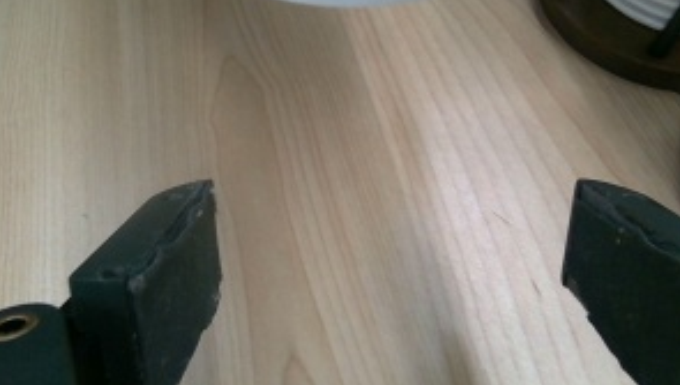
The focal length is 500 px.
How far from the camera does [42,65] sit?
221mm

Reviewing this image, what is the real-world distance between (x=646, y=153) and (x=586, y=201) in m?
0.11

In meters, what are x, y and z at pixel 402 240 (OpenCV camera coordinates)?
(0.021, 0.016, 0.170)

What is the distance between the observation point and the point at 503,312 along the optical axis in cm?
15.6

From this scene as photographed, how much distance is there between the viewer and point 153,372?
0.07 metres

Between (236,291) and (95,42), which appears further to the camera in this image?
(95,42)

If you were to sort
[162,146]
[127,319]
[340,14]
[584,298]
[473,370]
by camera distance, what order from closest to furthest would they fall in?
[127,319] → [584,298] → [473,370] → [162,146] → [340,14]

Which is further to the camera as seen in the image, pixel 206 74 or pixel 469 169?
pixel 206 74

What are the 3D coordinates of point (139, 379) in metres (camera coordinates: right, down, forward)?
(-0.027, 0.025, 0.068)

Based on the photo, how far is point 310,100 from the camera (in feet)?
0.65

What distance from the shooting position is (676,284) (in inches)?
2.69

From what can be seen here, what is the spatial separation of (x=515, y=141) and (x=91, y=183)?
16.0 centimetres

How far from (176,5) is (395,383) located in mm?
188

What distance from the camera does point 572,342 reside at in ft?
0.49

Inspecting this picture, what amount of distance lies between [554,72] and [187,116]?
0.15m

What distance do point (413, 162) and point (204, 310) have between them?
0.11 m

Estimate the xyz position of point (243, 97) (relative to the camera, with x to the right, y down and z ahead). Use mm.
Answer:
(-39, -38, 203)

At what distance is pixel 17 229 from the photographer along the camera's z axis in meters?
0.18

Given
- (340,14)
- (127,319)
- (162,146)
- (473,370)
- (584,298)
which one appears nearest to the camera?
(127,319)

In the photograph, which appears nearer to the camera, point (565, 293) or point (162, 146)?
point (565, 293)

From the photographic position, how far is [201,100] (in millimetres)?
204

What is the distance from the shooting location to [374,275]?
0.541 feet

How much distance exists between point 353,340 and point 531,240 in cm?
6.7
